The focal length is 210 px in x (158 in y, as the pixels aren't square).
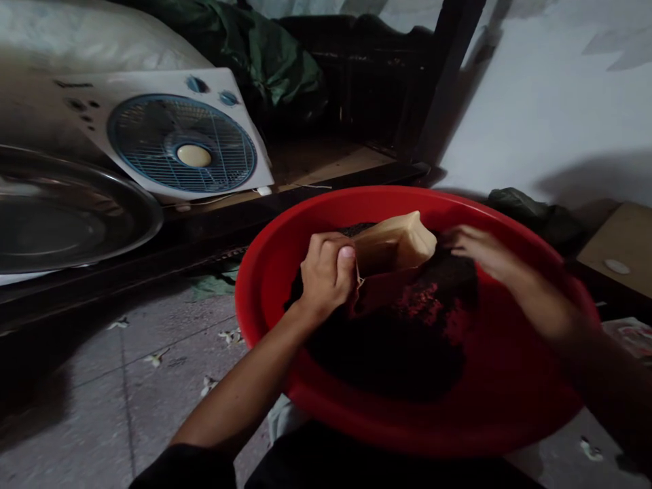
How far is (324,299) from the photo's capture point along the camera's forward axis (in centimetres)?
25.8

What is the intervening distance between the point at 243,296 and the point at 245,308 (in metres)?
0.024

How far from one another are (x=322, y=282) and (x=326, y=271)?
0.064 ft

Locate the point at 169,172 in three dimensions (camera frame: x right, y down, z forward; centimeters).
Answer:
(-38.6, -23.8, 57.3)

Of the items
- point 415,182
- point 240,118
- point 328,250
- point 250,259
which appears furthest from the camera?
point 415,182

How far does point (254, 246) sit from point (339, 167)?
61.8cm

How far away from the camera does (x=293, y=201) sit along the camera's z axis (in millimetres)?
747

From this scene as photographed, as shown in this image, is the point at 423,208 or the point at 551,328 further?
the point at 423,208

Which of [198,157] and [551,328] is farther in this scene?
[198,157]

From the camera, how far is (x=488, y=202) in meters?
0.978

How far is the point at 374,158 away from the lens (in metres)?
0.878

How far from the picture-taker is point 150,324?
3.596ft

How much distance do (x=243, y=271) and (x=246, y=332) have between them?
13.5cm

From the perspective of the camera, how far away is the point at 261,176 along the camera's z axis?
67.6 cm

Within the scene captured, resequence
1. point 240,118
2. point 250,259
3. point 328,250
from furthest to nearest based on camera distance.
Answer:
point 240,118 → point 250,259 → point 328,250

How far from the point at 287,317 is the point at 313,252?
11.9cm

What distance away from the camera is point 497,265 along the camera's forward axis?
0.934 feet

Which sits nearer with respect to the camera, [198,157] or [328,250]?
[328,250]

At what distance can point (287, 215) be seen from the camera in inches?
19.71

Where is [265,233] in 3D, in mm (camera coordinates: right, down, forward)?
(-124, -30, 460)

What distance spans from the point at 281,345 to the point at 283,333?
0.017m

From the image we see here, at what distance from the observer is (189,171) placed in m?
0.588

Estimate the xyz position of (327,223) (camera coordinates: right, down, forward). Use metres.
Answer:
(0.005, -0.072, 0.552)
